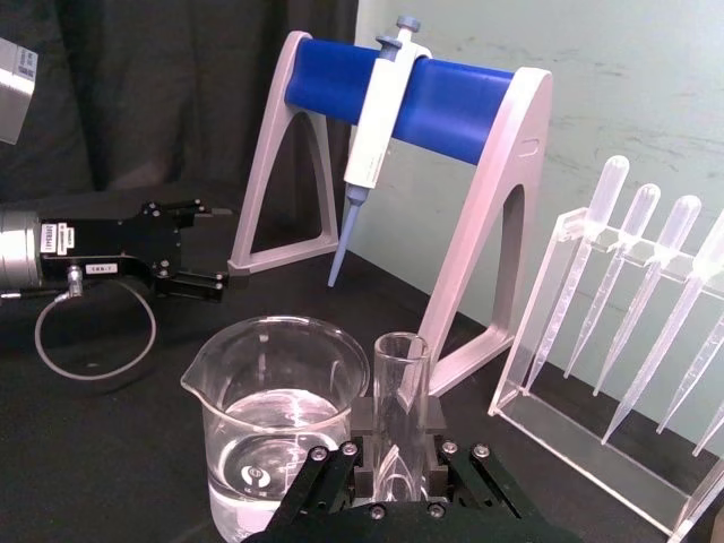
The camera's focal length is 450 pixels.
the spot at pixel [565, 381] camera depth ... 0.44 m.
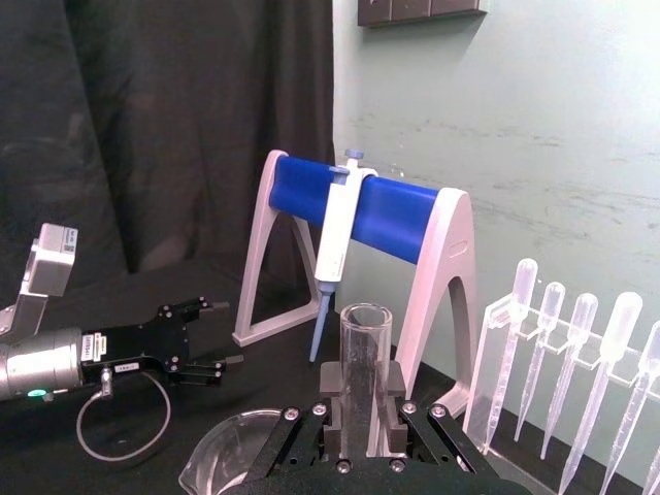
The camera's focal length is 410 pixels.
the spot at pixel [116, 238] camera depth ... 0.77 m.
